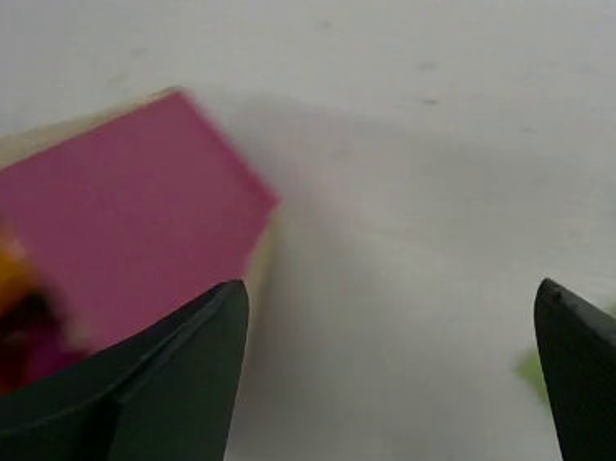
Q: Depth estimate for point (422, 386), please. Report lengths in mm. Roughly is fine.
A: 398
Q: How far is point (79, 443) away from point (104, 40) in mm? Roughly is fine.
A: 521
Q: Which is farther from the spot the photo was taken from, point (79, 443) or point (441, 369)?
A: point (441, 369)
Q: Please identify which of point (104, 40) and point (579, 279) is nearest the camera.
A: point (579, 279)
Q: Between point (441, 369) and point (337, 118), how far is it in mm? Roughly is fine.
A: 183
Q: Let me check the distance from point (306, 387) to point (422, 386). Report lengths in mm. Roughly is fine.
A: 78
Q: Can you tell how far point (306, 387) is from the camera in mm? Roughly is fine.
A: 428
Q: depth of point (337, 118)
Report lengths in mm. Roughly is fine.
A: 450
